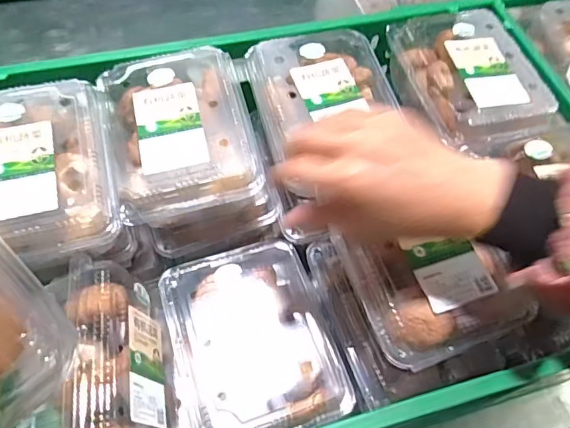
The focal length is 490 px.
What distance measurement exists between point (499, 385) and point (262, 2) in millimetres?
733

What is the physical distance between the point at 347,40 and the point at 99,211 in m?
0.310

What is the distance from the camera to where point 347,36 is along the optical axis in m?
0.519

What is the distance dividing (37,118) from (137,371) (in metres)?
0.234

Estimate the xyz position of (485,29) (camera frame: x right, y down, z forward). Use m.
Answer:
(0.217, -0.199, 0.527)

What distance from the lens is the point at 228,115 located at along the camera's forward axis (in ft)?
1.427

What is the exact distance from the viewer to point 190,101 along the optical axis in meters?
0.440

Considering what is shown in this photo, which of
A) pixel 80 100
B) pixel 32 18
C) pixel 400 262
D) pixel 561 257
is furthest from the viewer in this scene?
pixel 32 18

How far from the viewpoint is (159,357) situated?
1.372 ft

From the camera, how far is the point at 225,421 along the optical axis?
374 mm

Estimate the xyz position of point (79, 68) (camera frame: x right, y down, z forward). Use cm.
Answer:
(-20.0, -14.1, 47.5)

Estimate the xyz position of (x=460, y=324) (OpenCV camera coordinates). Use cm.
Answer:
(12.7, 8.0, 35.3)

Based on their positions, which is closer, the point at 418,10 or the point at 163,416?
the point at 163,416

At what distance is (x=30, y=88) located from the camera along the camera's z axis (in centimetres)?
43.2

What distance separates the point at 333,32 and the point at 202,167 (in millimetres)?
224

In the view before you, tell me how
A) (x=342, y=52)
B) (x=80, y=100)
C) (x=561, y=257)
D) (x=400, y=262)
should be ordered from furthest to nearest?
(x=342, y=52)
(x=80, y=100)
(x=400, y=262)
(x=561, y=257)

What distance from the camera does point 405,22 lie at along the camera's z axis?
1.722 ft

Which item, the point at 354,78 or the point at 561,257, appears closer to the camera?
the point at 561,257

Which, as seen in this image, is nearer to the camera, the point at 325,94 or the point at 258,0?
the point at 325,94

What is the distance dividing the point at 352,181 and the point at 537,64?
320mm

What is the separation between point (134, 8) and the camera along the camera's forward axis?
855mm

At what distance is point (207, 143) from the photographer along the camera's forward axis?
0.418 m

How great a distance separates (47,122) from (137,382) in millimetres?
232
